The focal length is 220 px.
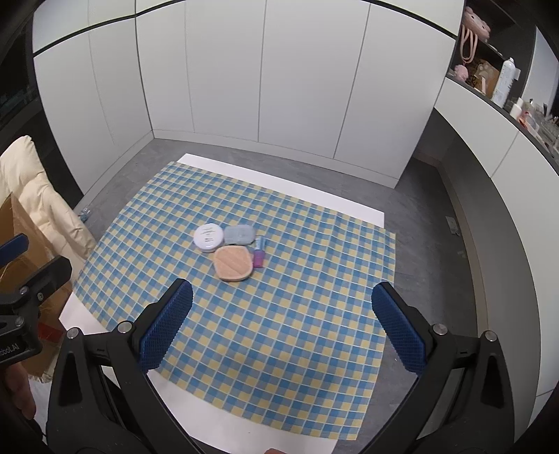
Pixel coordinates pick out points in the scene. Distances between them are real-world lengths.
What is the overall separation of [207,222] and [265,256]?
134 millimetres

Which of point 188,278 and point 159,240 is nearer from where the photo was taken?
point 188,278

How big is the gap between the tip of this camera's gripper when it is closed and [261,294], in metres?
0.216

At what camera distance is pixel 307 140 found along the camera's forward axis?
117.3 centimetres

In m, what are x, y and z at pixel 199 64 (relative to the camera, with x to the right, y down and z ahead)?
(-0.459, -0.881, 0.919)

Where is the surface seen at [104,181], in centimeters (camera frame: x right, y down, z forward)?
(-116.2, -25.8, 104.9)

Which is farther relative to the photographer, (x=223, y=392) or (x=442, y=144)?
(x=442, y=144)

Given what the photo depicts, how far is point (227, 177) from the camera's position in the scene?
48.7cm

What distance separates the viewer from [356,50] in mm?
709

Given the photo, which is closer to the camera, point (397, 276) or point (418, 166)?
point (397, 276)

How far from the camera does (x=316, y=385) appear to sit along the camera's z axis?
23.8cm

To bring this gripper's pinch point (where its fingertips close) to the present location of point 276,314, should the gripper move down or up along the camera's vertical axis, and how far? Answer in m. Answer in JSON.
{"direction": "down", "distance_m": 0.107}

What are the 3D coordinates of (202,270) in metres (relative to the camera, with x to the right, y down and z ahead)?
(-0.132, 0.085, 0.341)

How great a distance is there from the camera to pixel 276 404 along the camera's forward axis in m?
0.218

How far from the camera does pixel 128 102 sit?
1.008 metres

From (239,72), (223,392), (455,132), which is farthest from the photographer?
(455,132)

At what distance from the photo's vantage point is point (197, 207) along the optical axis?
0.425 metres

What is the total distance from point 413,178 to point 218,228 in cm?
150.2

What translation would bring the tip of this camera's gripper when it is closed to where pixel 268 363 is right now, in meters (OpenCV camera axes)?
(-0.019, 0.168, 0.129)

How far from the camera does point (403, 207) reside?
3.771 ft

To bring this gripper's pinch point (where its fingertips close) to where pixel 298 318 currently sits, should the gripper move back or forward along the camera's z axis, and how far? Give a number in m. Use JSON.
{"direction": "forward", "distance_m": 0.176}

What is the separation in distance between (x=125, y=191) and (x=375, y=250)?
4.330 feet

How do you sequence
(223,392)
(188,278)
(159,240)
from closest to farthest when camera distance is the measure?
(223,392)
(188,278)
(159,240)

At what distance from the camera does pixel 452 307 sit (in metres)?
0.762

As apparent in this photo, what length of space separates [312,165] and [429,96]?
0.815m

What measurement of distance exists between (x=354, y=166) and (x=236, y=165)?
704 mm

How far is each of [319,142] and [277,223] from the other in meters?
0.898
